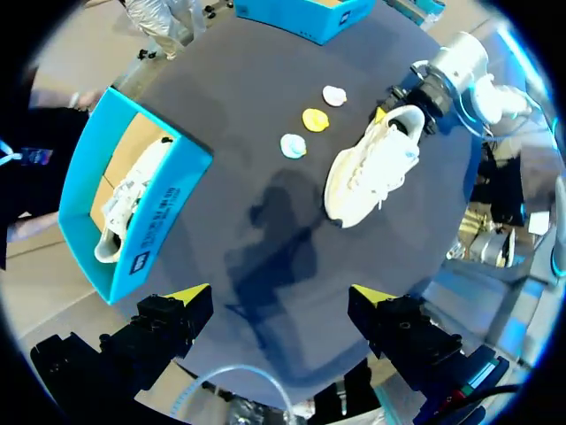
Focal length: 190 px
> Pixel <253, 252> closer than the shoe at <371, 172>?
No.
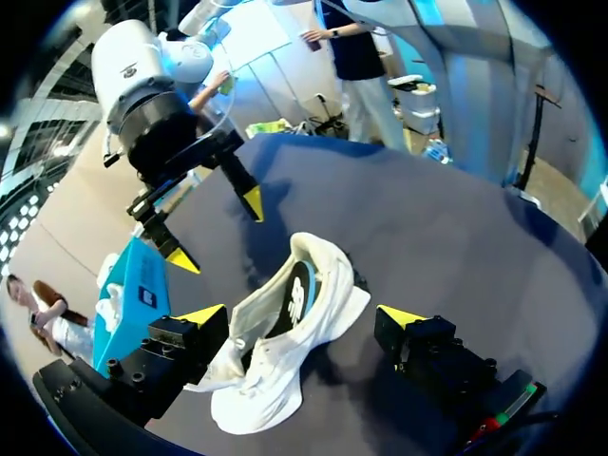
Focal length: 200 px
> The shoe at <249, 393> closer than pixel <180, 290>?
Yes.
